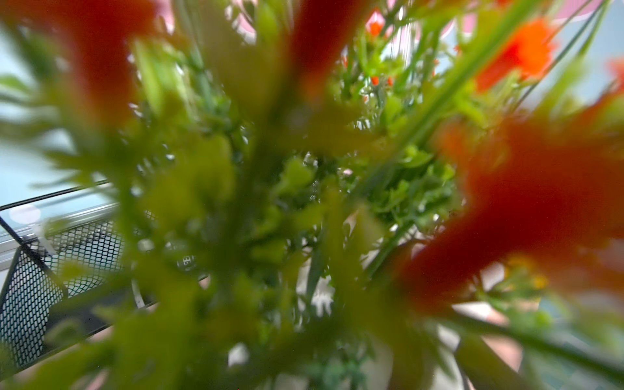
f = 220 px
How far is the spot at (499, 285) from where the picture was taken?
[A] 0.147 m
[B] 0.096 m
B
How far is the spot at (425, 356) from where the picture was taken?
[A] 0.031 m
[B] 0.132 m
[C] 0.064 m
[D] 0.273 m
C
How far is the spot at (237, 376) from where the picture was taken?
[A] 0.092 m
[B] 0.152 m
A
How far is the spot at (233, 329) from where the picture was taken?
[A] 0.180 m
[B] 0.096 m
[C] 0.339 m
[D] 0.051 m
B
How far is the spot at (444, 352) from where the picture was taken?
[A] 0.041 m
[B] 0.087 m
B
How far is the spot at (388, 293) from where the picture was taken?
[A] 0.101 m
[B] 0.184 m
A
